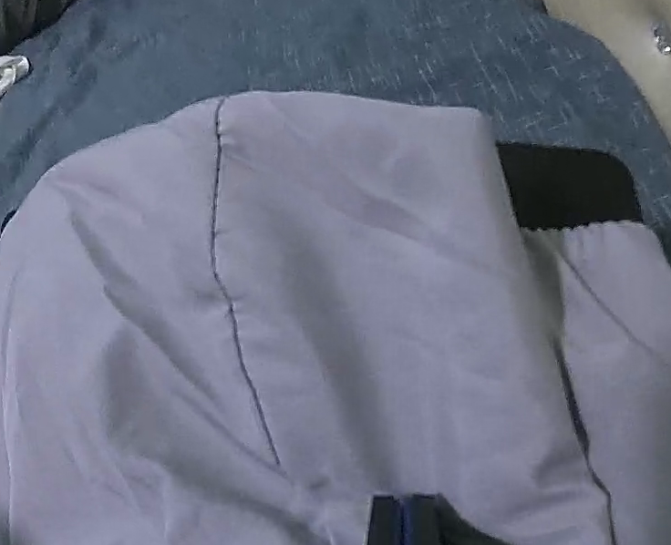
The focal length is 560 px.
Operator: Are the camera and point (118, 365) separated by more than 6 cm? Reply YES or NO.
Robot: YES
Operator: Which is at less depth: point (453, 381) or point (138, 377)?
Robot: point (453, 381)
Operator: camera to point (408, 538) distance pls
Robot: 10 cm
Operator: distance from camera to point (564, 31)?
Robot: 30 cm
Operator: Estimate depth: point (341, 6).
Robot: 41 cm
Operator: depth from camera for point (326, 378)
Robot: 13 cm
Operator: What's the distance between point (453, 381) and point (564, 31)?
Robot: 27 cm
